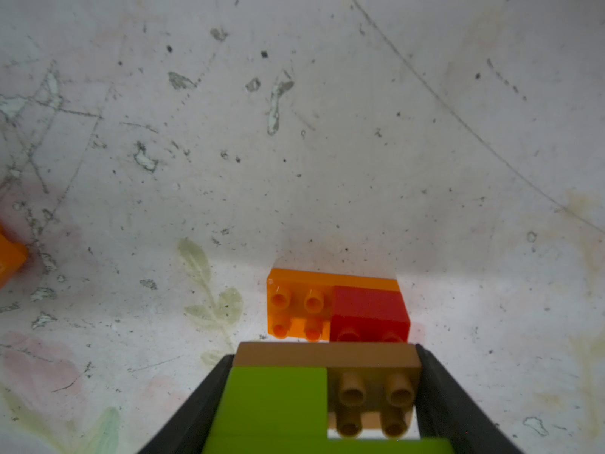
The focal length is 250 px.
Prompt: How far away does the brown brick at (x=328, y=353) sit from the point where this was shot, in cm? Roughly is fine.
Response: 9 centimeters

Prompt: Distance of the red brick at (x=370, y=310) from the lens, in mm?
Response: 104 millimeters

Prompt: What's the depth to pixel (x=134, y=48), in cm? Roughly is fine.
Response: 11 centimeters

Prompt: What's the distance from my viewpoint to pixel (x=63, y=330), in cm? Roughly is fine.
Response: 17 centimeters

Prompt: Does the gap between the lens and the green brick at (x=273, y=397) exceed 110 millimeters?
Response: nope

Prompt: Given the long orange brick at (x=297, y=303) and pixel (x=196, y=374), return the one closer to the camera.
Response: the long orange brick at (x=297, y=303)

